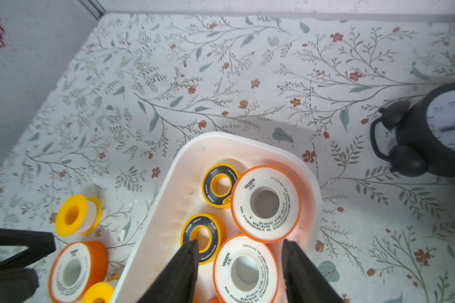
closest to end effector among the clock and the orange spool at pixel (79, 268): clock
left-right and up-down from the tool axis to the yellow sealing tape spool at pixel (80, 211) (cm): left 24.5 / down 10.8
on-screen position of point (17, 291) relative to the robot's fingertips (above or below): below
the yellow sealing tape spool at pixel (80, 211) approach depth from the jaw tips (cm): 13.7
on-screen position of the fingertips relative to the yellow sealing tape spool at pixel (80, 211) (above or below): below
